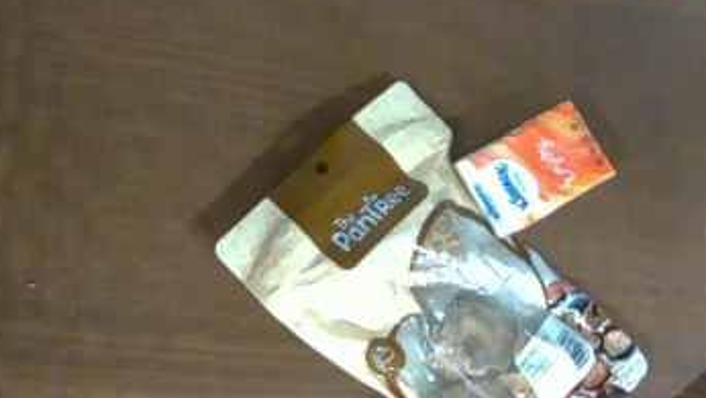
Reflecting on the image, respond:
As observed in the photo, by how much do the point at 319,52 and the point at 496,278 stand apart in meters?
0.175

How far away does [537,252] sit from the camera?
16.59 inches

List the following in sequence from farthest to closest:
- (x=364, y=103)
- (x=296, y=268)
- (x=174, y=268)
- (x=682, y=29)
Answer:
1. (x=682, y=29)
2. (x=364, y=103)
3. (x=174, y=268)
4. (x=296, y=268)

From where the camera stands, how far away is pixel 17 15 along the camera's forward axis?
0.396 meters

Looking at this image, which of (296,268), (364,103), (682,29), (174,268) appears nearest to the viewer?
(296,268)

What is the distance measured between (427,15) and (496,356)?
0.705ft

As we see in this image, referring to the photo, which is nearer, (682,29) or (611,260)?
(611,260)

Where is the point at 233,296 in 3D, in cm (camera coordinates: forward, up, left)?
(38.8, -5.8, 7.2)

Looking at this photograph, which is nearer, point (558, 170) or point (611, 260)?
point (558, 170)

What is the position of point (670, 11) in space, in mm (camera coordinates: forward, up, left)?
(460, 120, -203)

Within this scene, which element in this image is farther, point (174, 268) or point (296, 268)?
point (174, 268)

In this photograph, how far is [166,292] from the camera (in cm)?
38.2

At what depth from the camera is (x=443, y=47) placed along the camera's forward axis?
433 mm

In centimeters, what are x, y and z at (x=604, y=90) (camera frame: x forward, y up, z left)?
(44.4, 6.8, -15.8)

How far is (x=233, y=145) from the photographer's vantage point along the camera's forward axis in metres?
0.403

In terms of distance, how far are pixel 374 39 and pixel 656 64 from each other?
7.17 inches

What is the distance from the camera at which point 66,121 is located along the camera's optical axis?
390 mm

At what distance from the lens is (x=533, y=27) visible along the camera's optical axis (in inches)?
17.49

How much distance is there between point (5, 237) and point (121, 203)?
0.072m

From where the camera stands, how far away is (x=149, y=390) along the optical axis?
37.1 cm

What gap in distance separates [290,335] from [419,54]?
193 millimetres

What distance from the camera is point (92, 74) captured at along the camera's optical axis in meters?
0.397

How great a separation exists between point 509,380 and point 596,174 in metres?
0.129
